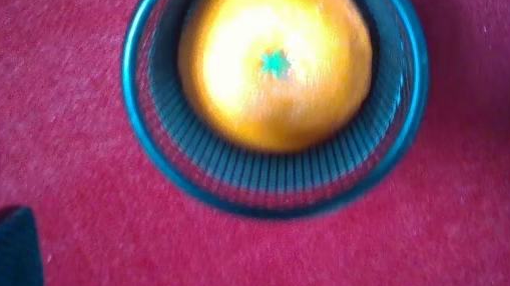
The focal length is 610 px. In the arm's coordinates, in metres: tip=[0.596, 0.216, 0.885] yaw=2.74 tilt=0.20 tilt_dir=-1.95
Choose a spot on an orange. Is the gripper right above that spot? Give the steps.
Orange: at (275, 49)
Spot straight below the gripper: (282, 127)
Error right in the image ≈ -0.003 m
Error up in the image ≈ 0.027 m
Image right, in the arm's axes = (cos(yaw), sin(yaw)) = (cos(2.74), sin(2.74)) = (-0.920, 0.391)
Image up, in the arm's axes = (-sin(yaw), cos(yaw)) = (-0.391, -0.920)
Move = error right × image right + error up × image up = -0.003 × (-0.920, 0.391) + 0.027 × (-0.391, -0.920) = (-0.008, -0.026) m
New position = tip + move = (0.596, 0.216) + (-0.008, -0.026) = (0.588, 0.190) m
Length of the move = √((-0.008)² + (-0.026)²) = 0.027 m
Lined up (within 0.02 m)? 0.027 ≥ 0.02, so no
